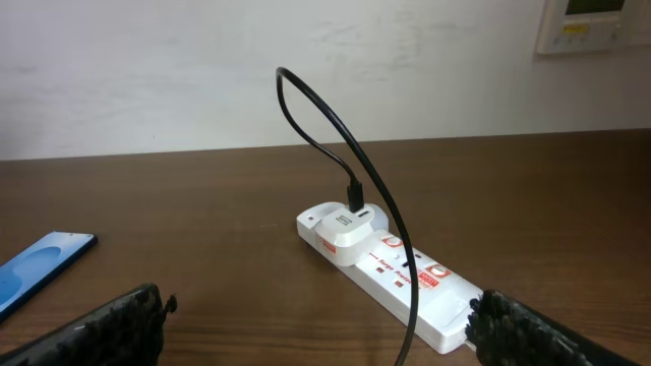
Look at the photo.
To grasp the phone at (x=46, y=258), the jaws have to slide left.
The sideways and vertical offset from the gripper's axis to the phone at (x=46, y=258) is 0.317 m to the left and 0.163 m down.
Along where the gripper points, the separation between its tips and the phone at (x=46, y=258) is 0.229 m.
